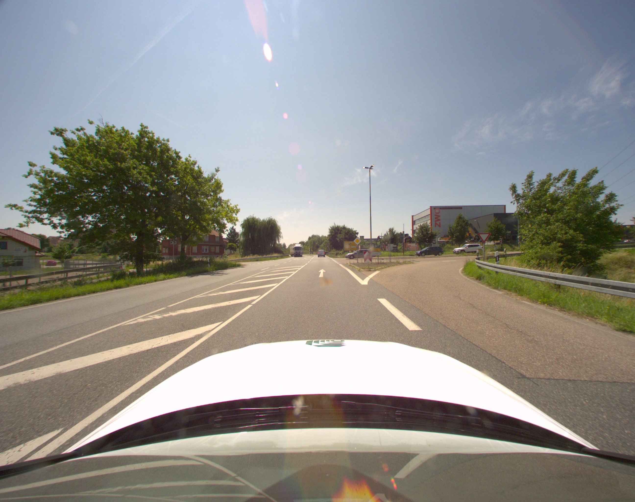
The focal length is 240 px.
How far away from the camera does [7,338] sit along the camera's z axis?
4686mm

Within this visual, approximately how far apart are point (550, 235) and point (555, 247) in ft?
6.28

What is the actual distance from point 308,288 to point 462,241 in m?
53.5

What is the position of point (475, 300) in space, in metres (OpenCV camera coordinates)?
(4.52, 1.49, 7.00)

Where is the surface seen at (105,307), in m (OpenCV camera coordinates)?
(-6.65, 1.77, 7.29)

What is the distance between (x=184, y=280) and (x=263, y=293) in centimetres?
798

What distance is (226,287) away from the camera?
35.5 ft

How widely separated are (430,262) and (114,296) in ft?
81.0

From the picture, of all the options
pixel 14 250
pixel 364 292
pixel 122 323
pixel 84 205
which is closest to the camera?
pixel 122 323

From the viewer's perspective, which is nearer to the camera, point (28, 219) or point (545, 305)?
point (545, 305)

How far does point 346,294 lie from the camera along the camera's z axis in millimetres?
8400

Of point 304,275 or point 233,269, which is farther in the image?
point 233,269

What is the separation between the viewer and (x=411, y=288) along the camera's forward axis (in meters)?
9.18

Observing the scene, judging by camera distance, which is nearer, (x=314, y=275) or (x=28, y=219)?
(x=314, y=275)

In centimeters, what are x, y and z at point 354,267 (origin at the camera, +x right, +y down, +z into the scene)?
(262, 146, 1920)

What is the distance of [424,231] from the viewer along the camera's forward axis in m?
51.8

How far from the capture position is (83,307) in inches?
287

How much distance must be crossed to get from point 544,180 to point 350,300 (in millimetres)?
23323

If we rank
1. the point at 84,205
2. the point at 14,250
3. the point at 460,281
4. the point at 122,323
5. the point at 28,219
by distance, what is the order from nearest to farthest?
the point at 122,323
the point at 460,281
the point at 28,219
the point at 84,205
the point at 14,250

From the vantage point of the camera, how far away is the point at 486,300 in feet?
23.0

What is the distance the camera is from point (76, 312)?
6.79 metres

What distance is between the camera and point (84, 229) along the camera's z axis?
630 inches

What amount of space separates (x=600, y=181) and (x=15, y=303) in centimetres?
3145
